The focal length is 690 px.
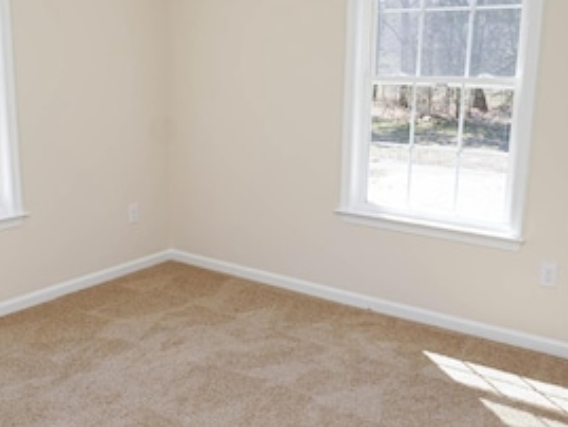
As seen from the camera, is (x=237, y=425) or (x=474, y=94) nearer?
(x=237, y=425)

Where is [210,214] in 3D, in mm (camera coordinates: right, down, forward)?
(-518, 7, 4700)

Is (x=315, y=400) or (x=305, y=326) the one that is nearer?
(x=315, y=400)

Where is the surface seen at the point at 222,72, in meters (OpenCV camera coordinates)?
(-0.40, -0.90, 4.40)

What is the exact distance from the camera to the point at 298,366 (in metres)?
3.33

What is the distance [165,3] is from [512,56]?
7.48 ft

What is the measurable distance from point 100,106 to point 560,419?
3.02 m

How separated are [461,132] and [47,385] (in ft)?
7.96

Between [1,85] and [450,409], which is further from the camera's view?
[1,85]

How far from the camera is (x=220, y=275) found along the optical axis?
464cm

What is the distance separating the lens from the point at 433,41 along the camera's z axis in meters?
3.70

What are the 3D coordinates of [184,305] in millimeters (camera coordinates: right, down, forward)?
(-601, 549, 4070)

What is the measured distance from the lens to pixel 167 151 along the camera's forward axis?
4791 mm

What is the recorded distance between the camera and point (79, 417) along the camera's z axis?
9.09ft

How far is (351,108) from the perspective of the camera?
3944 millimetres

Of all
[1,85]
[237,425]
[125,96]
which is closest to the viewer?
[237,425]

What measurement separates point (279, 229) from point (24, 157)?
1615 mm

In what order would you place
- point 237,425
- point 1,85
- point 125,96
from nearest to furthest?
point 237,425 → point 1,85 → point 125,96

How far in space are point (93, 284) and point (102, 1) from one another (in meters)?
1.77

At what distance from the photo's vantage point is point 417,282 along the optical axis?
392 centimetres

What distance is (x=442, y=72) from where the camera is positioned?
370cm

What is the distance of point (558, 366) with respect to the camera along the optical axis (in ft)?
11.2

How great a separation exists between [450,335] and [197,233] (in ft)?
6.20
